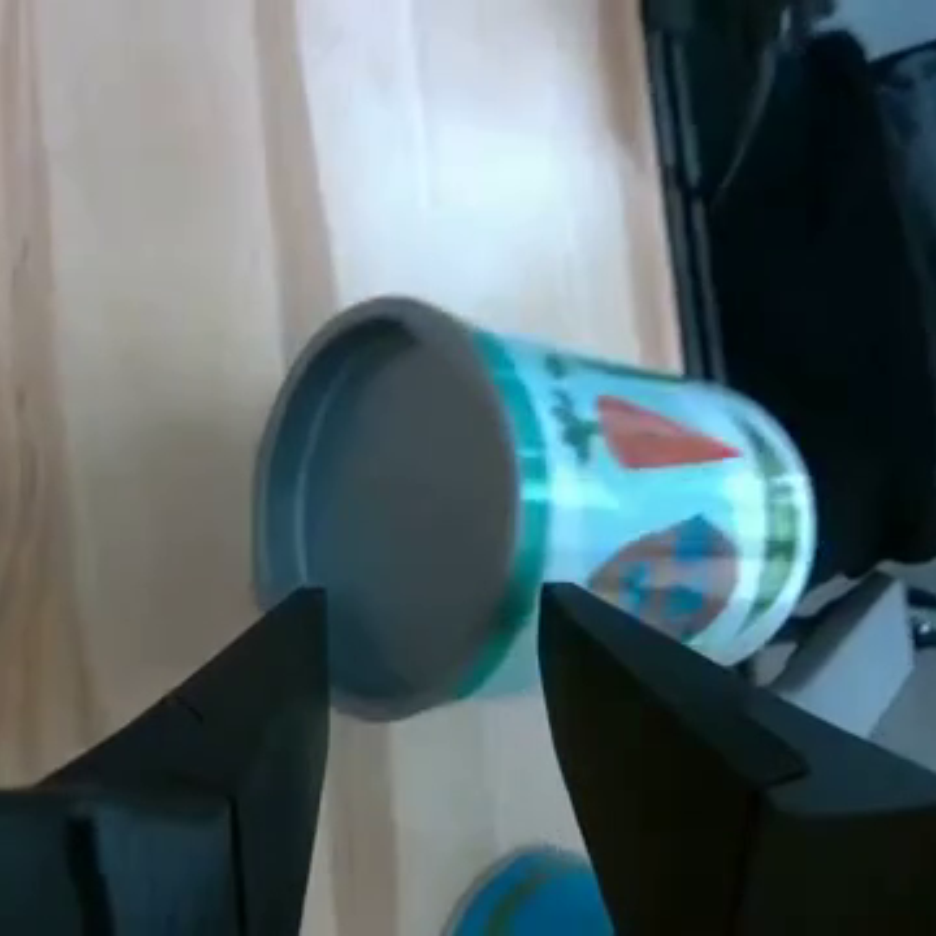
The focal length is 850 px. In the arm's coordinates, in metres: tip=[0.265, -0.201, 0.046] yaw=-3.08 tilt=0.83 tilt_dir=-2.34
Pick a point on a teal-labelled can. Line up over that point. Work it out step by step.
Teal-labelled can: at (557, 495)
Going straight down, the gripper lands at: (434, 624)
Error right in the picture: about 0.009 m
Error up in the picture: about 0.016 m
Picture right, in the arm's axes = (cos(yaw), sin(yaw)) = (cos(-3.08), sin(-3.08)) = (-0.998, -0.062)
Picture up, in the arm's axes = (-sin(yaw), cos(yaw)) = (0.062, -0.998)
Move = error right * picture right + error up * picture up = 0.009 * (-0.998, -0.062) + 0.016 * (0.062, -0.998) = (-0.008, -0.017) m
New position = tip + move = (0.265, -0.201) + (-0.008, -0.017) = (0.257, -0.218) m
Length of the move = sqrt((-0.008)^2 + (-0.017)^2) = 0.019 m
Lined up before moving (within 0.02 m)? 0.019 < 0.02, so yes
